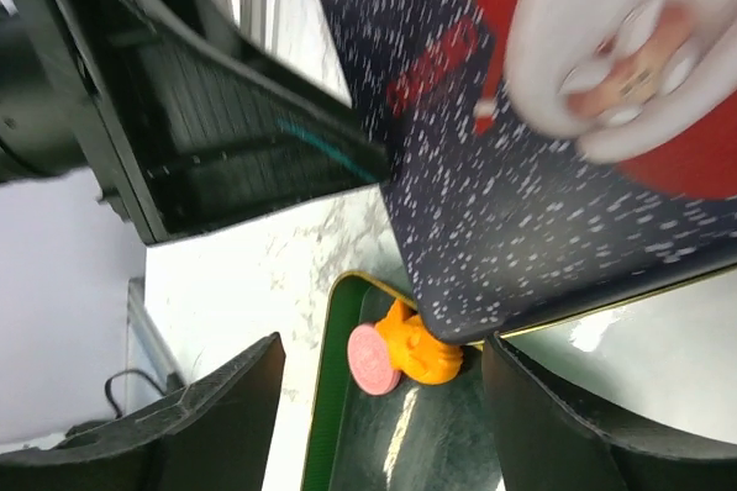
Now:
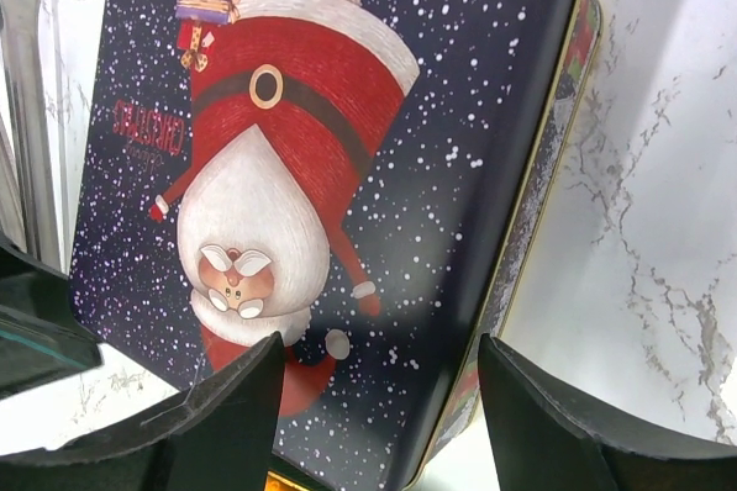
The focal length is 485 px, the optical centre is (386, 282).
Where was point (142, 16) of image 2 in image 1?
out of view
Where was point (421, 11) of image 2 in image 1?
out of view
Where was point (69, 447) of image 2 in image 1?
on the gripper
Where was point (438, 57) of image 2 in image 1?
out of view
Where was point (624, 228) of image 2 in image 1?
out of view
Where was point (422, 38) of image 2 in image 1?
out of view
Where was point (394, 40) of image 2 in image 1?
out of view
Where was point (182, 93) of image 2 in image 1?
out of view
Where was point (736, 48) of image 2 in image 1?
out of view
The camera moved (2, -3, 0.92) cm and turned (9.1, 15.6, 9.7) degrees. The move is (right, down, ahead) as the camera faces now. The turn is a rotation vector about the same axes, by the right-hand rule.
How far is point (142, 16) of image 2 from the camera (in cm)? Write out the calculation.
Match in image 1: out of view, so can't triangulate
Estimated depth ≈ 16.7 cm
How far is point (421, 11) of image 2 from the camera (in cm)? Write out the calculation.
Match in image 1: out of view, so can't triangulate
Estimated depth ≈ 12.0 cm
